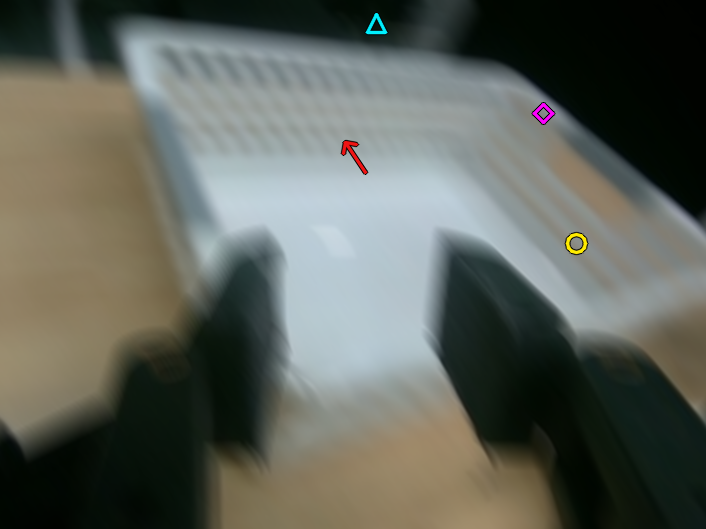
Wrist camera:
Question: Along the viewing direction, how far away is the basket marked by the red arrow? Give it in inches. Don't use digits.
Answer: Thirteen inches

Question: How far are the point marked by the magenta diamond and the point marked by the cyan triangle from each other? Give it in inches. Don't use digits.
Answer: Fifty-three inches

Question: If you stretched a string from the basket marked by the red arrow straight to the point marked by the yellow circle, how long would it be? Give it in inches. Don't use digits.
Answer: Seven inches

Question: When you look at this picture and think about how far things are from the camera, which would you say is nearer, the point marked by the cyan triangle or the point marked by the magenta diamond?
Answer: The point marked by the magenta diamond

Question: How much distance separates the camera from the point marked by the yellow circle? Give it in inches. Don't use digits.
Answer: Fourteen inches

